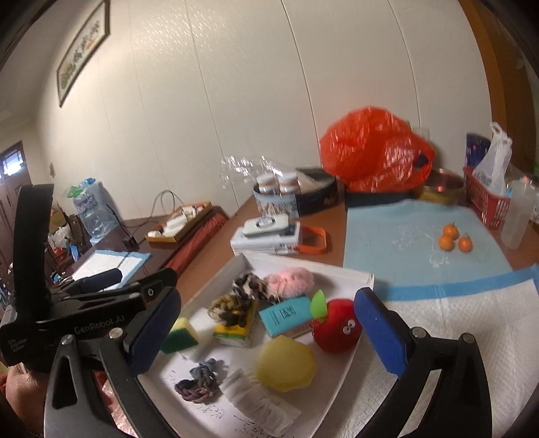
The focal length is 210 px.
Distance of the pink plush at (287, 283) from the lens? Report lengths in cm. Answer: I'd estimate 27.9 cm.
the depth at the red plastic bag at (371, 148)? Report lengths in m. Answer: Approximately 0.434 m.
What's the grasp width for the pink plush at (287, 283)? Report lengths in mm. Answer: Looks like 42 mm.
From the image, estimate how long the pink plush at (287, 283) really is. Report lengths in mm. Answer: Roughly 68 mm at its longest.
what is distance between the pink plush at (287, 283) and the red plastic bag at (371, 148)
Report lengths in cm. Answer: About 38.4 cm apart.
